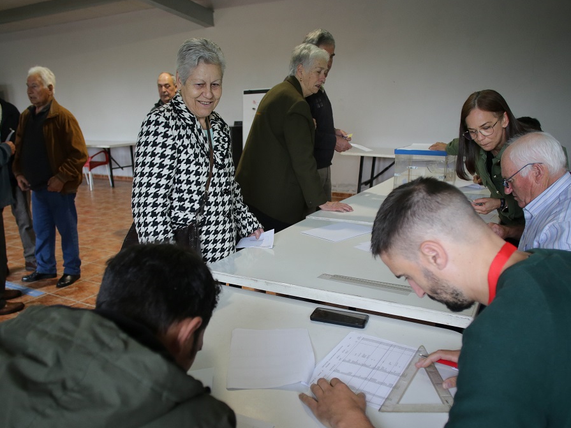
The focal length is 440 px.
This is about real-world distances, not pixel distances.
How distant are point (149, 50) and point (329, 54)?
246 inches

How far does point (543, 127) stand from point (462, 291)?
19.1ft

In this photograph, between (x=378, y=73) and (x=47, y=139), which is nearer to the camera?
(x=47, y=139)

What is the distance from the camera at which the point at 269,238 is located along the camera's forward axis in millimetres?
1980

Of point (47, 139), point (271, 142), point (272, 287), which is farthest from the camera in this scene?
point (47, 139)

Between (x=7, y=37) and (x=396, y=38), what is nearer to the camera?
(x=396, y=38)

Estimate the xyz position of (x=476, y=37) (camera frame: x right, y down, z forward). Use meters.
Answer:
(2.48, -2.28, 5.77)

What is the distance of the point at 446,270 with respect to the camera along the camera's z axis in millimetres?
821

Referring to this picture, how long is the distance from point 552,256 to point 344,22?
6.38 meters

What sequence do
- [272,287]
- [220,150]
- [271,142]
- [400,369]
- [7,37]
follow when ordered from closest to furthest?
[400,369] → [272,287] → [220,150] → [271,142] → [7,37]

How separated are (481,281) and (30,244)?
3.98 m

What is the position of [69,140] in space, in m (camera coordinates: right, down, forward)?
(-1.63, -0.56, 3.37)

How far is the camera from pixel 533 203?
1575 millimetres

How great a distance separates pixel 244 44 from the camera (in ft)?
23.8

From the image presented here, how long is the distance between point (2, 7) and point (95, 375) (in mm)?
9704

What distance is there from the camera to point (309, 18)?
6.64 metres

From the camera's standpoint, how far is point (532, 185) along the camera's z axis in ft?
5.23

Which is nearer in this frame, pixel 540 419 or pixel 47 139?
pixel 540 419

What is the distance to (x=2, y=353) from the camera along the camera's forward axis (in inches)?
21.9

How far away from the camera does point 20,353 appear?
0.56 m

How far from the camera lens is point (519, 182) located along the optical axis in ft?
5.33

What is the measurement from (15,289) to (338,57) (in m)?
5.18

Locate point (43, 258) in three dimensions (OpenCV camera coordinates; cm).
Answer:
(-193, 36, 355)
